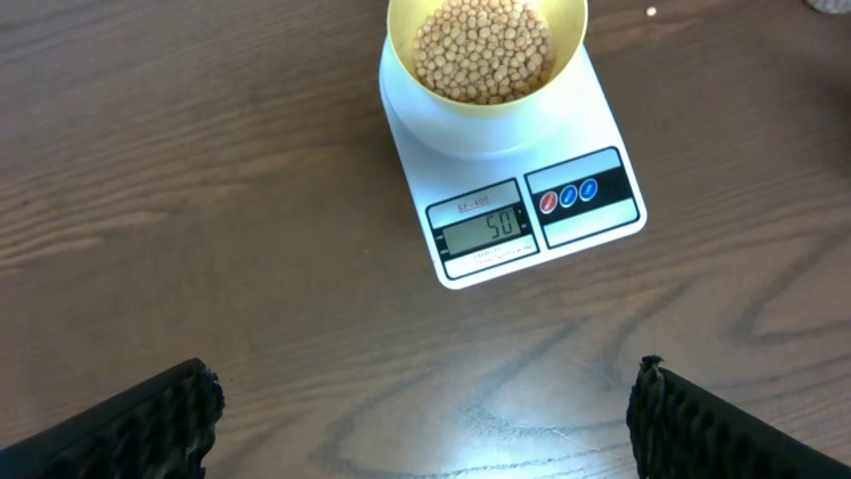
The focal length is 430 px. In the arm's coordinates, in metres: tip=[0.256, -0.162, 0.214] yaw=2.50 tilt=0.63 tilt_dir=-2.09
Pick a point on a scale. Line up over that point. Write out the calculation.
Scale: at (521, 177)
Where the gripper would land: (453, 338)
Error right in the picture: about 0.048 m
Error up in the picture: about 0.112 m
Picture right, in the arm's axes = (cos(yaw), sin(yaw)) = (cos(2.50), sin(2.50)) = (-0.801, 0.598)
Picture up, in the arm's axes = (-sin(yaw), cos(yaw)) = (-0.598, -0.801)
Move = error right * picture right + error up * picture up = 0.048 * (-0.801, 0.598) + 0.112 * (-0.598, -0.801) = (-0.105, -0.061) m
Target = tip + move = (0.256, -0.162) + (-0.105, -0.061) = (0.151, -0.223) m
Length of the move = sqrt((-0.105)^2 + (-0.061)^2) = 0.121 m
Already lined up (within 0.02 m)? 0.121 >= 0.02, so no
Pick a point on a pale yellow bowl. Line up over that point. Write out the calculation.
Pale yellow bowl: at (403, 25)
Where the gripper would land: (453, 338)
Error right in the picture: about -0.031 m
Error up in the picture: about 0.200 m
Picture right, in the arm's axes = (cos(yaw), sin(yaw)) = (cos(2.50), sin(2.50)) = (-0.801, 0.598)
Picture up, in the arm's axes = (-sin(yaw), cos(yaw)) = (-0.598, -0.801)
Move = error right * picture right + error up * picture up = -0.031 * (-0.801, 0.598) + 0.200 * (-0.598, -0.801) = (-0.095, -0.179) m
Target = tip + move = (0.256, -0.162) + (-0.095, -0.179) = (0.161, -0.341) m
Length of the move = sqrt((-0.095)^2 + (-0.179)^2) = 0.203 m
Already lined up (within 0.02 m)? 0.203 >= 0.02, so no
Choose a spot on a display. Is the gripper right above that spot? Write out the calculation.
Display: at (495, 226)
Where the gripper would land: (453, 338)
Error right in the picture: about 0.029 m
Error up in the picture: about 0.078 m
Picture right, in the arm's axes = (cos(yaw), sin(yaw)) = (cos(2.50), sin(2.50)) = (-0.801, 0.598)
Picture up, in the arm's axes = (-sin(yaw), cos(yaw)) = (-0.598, -0.801)
Move = error right * picture right + error up * picture up = 0.029 * (-0.801, 0.598) + 0.078 * (-0.598, -0.801) = (-0.070, -0.045) m
Target = tip + move = (0.256, -0.162) + (-0.070, -0.045) = (0.186, -0.207) m
Length of the move = sqrt((-0.070)^2 + (-0.045)^2) = 0.083 m
Lined up (within 0.02 m)? 0.083 >= 0.02, so no
